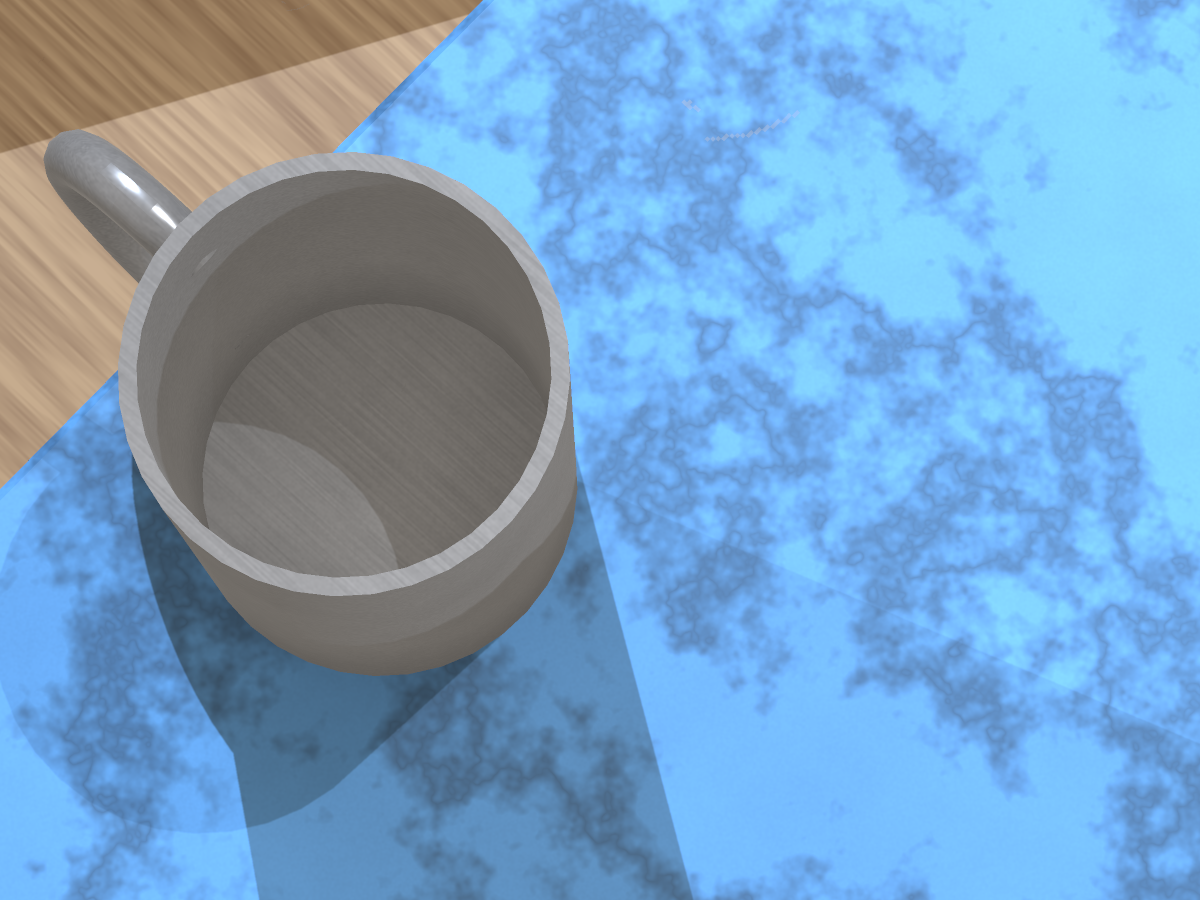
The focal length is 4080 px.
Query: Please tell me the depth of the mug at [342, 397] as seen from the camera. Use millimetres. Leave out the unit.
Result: 761
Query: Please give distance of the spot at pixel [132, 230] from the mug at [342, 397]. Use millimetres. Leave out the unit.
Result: 94
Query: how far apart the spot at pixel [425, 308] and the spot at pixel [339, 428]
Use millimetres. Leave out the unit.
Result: 28
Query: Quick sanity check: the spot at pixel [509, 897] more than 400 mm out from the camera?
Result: Yes.
